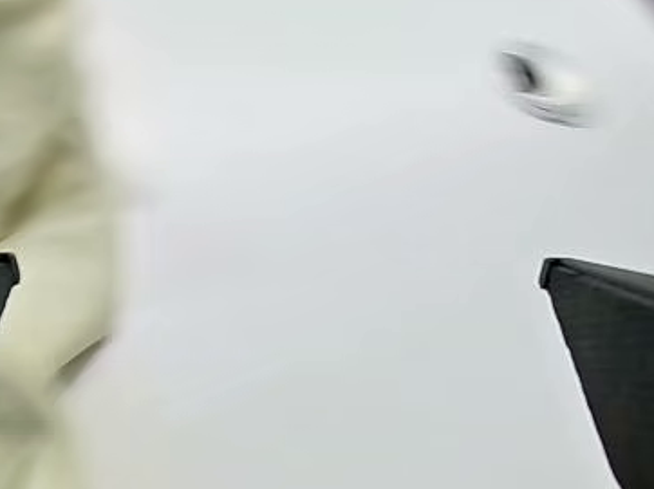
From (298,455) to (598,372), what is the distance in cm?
11.3

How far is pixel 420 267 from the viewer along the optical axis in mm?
225

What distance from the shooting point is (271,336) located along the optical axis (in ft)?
0.620

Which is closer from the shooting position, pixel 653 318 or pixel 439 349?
pixel 653 318

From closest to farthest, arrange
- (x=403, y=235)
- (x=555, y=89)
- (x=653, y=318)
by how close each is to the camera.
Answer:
1. (x=653, y=318)
2. (x=403, y=235)
3. (x=555, y=89)

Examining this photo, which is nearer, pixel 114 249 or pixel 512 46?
pixel 114 249

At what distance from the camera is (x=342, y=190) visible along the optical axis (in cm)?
22.8

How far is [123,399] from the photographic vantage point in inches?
6.38

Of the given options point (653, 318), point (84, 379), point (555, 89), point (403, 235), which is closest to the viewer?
point (653, 318)

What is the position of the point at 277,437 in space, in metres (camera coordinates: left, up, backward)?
(0.016, -0.062, -0.176)

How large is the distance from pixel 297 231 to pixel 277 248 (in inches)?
0.45

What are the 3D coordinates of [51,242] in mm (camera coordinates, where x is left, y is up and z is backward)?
(88, 1, -168)

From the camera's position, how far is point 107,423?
0.517 ft

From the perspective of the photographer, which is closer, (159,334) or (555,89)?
(159,334)

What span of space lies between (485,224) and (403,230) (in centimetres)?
4.1

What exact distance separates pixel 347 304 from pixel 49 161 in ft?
0.381

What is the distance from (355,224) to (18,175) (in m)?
0.123

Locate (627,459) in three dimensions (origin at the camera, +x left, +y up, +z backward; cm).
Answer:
(-4.2, -3.0, -8.1)

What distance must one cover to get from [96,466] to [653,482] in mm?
135

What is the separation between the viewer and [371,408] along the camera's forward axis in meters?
0.192

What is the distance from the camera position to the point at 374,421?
0.624 feet

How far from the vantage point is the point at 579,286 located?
0.093 metres

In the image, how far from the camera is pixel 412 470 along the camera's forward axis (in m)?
0.188
